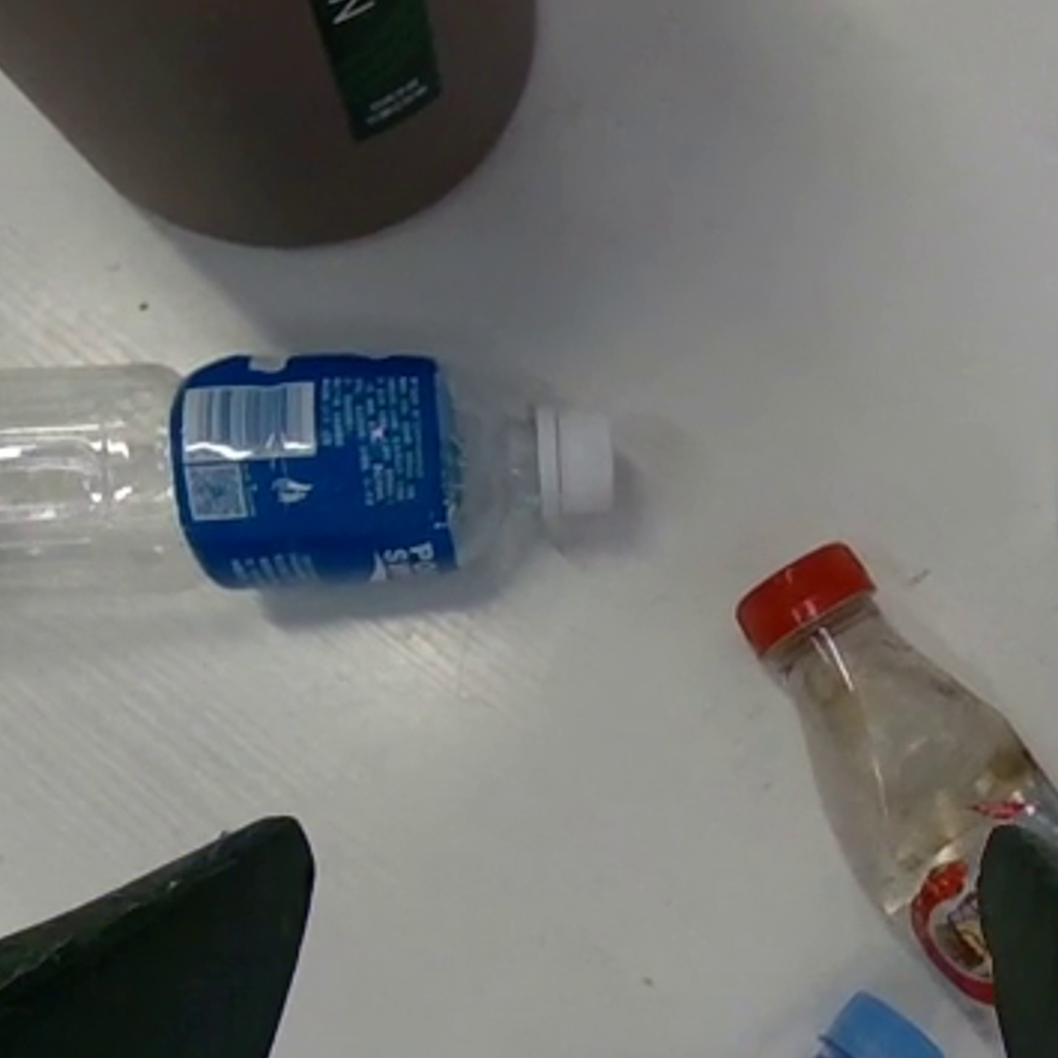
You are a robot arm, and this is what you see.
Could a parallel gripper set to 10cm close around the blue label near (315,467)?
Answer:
yes
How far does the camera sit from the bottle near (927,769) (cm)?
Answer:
33.4
